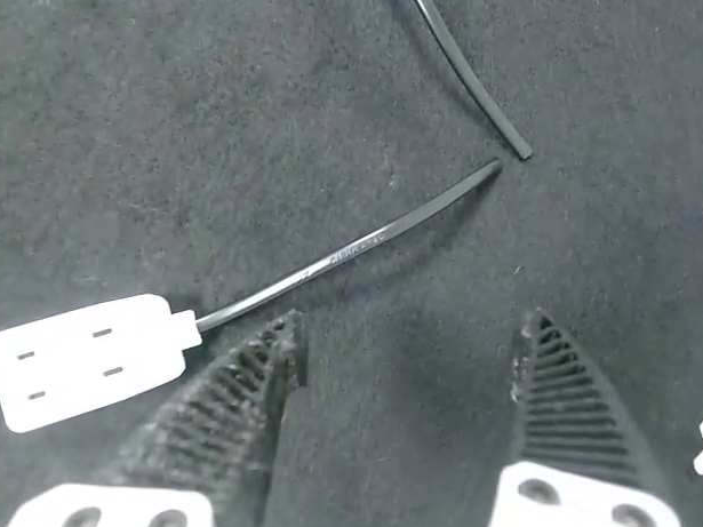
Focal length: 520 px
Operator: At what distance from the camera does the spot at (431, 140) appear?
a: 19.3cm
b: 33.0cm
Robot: a
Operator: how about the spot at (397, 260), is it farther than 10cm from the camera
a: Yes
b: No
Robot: a
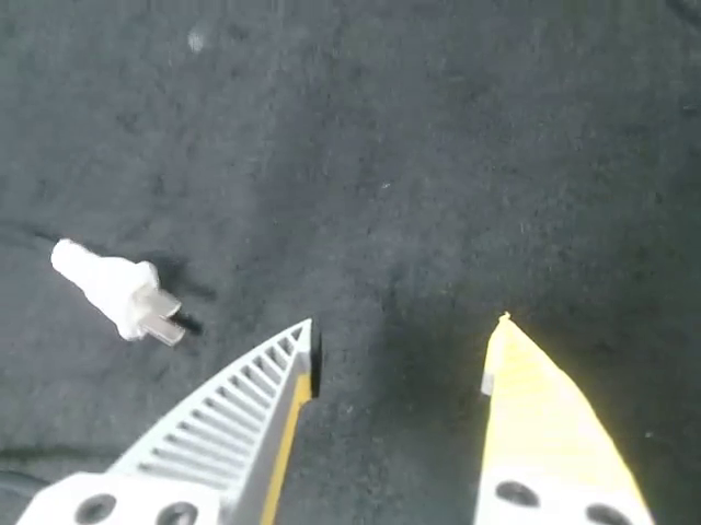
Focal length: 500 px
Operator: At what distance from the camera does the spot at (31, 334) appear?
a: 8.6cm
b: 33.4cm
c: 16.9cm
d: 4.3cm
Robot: c
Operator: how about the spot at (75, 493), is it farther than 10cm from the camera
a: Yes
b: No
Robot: b
